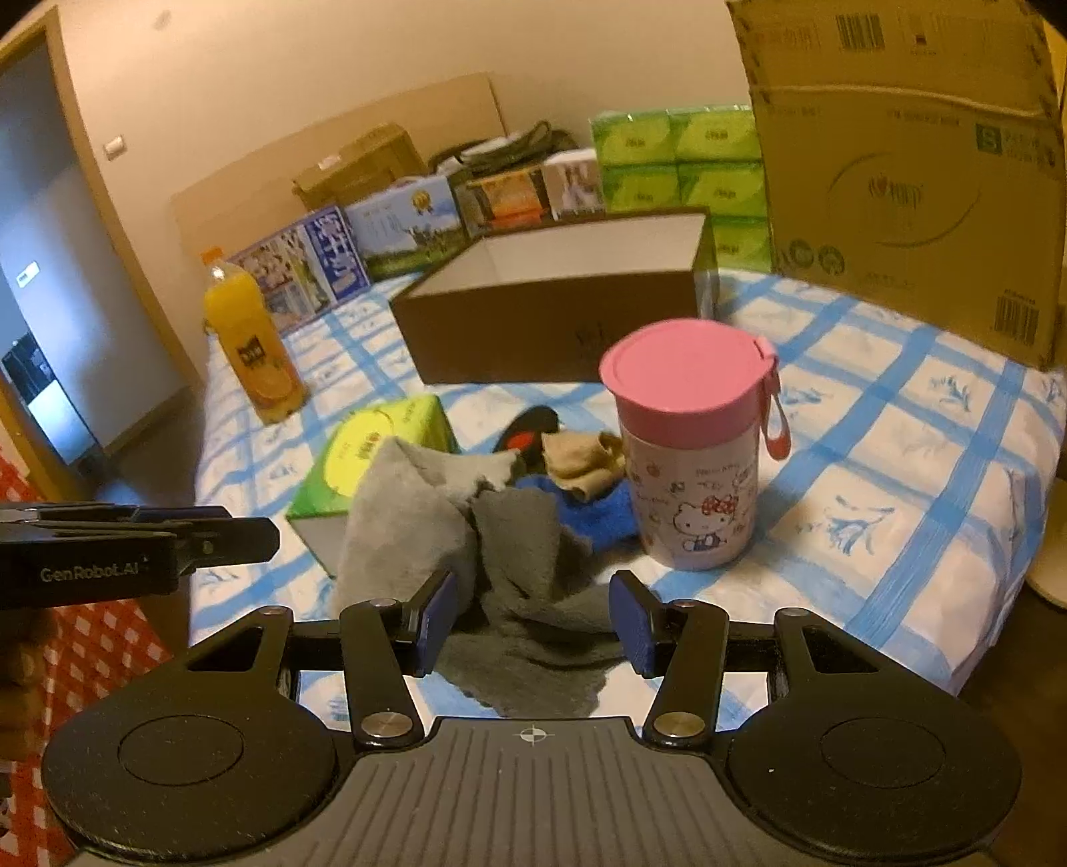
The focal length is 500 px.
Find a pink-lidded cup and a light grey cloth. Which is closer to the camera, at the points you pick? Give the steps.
Pink-lidded cup: at (694, 387), depth ~ 24.2 cm
Light grey cloth: at (409, 528), depth ~ 28.7 cm
Depths: 24.2 < 28.7
Closer to the camera: pink-lidded cup
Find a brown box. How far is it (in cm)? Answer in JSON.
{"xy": [531, 305], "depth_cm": 47.1}
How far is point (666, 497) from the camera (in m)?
0.280
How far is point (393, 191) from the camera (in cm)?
93.7
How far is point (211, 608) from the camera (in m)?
0.392
